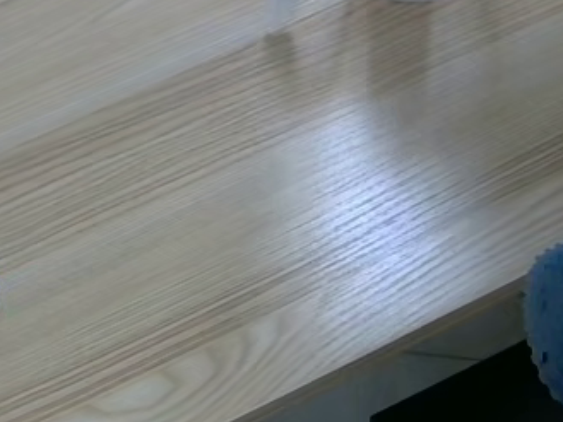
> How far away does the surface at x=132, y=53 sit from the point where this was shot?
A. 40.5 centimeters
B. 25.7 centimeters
A
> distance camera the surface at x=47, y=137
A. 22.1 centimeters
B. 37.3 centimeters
B
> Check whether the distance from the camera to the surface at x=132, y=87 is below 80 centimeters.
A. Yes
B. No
A
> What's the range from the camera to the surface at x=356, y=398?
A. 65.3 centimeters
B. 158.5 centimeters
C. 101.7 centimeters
C
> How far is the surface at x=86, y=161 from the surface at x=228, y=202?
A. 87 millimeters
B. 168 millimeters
A
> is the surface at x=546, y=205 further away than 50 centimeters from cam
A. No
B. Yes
A
